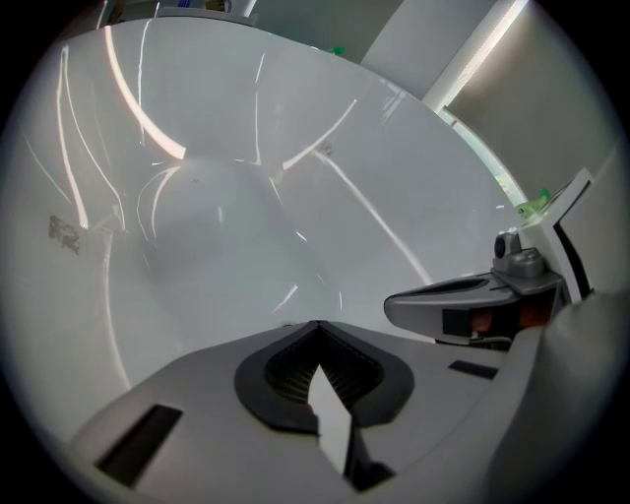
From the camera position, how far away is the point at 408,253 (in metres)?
0.265

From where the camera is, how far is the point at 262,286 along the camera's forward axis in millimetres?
308

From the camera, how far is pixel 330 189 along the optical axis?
0.338m

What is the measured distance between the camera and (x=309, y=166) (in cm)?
35.6

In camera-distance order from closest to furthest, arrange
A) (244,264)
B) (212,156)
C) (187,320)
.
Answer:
(187,320), (244,264), (212,156)

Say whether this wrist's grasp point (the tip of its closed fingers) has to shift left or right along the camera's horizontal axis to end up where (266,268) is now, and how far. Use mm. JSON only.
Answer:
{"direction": "left", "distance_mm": 121}

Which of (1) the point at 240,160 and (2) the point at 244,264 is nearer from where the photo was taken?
(2) the point at 244,264

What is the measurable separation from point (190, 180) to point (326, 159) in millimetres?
407

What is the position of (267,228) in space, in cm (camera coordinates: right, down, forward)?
(-12.6, -5.6, 37.7)

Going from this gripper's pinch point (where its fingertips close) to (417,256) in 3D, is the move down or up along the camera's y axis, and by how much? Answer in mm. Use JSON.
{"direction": "up", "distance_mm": 41}

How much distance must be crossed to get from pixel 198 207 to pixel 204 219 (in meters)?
0.047

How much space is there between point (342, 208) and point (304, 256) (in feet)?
0.490

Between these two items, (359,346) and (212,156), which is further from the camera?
(212,156)

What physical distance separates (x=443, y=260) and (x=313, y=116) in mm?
435

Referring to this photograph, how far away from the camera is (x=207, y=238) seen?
30.1 cm

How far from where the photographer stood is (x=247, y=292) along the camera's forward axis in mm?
288

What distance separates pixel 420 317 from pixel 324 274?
0.276m

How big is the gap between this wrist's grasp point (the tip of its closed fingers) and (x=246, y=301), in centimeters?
23.1

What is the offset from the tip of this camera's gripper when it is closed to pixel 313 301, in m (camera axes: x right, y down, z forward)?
(-0.012, 0.067, 0.225)

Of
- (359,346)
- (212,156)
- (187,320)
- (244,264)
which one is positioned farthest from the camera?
(212,156)

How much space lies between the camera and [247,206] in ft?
1.271

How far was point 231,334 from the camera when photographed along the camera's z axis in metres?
0.234

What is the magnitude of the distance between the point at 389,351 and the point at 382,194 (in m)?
0.287

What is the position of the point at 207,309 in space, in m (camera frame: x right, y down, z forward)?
(-0.203, 0.113, 0.233)

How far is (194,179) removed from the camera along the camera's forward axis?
0.357 metres

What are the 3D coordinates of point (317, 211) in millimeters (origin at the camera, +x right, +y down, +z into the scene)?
(6, -98, 368)

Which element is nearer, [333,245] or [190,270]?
[190,270]
